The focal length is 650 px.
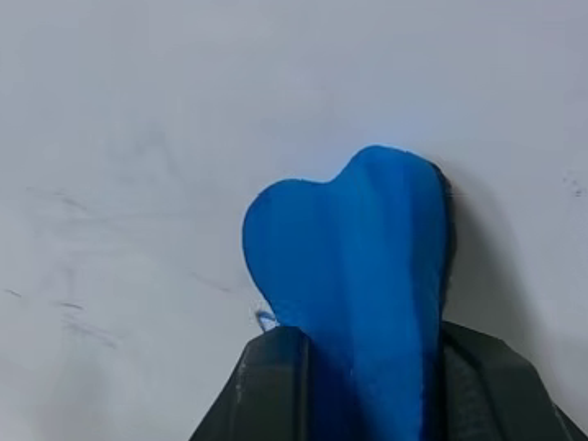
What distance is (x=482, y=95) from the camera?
10.1 centimetres

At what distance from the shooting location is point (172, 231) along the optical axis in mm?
151

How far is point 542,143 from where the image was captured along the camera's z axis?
9.8 cm

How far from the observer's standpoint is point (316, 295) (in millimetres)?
93

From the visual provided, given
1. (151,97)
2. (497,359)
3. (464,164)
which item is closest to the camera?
(497,359)

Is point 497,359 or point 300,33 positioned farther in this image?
point 300,33

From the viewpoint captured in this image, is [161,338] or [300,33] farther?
[161,338]

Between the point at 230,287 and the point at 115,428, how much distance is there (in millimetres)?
88

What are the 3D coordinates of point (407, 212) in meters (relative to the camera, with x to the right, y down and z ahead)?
(0.016, -0.001, 0.090)

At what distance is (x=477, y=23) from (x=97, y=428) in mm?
177

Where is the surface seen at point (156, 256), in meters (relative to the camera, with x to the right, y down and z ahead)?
(-0.033, 0.009, 0.157)

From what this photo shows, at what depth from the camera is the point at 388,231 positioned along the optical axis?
0.090m

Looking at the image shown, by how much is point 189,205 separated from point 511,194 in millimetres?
71

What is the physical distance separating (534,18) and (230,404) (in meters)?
0.067

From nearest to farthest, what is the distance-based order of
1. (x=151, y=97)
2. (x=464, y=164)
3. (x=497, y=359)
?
(x=497, y=359) → (x=464, y=164) → (x=151, y=97)

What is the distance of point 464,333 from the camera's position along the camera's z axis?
8.8 cm

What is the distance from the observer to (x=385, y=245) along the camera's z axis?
0.294 feet

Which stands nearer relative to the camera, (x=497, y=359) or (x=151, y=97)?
(x=497, y=359)

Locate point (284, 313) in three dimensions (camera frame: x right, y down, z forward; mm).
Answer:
(-1, 14, 96)

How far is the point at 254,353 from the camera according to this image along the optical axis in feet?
0.278

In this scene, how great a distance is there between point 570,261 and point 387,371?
0.039 metres

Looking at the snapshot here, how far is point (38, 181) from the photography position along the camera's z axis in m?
0.171
